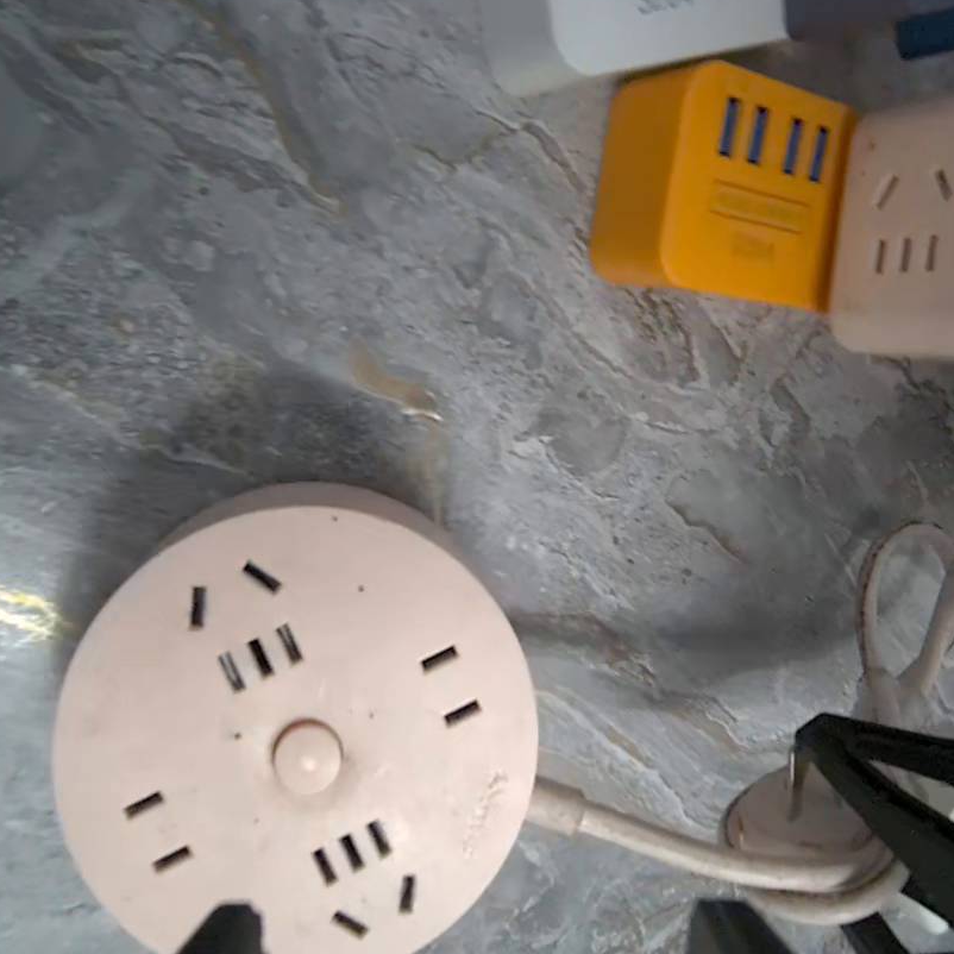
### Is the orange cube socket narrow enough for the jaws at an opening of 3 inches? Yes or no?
Yes

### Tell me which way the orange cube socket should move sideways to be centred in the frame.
Left

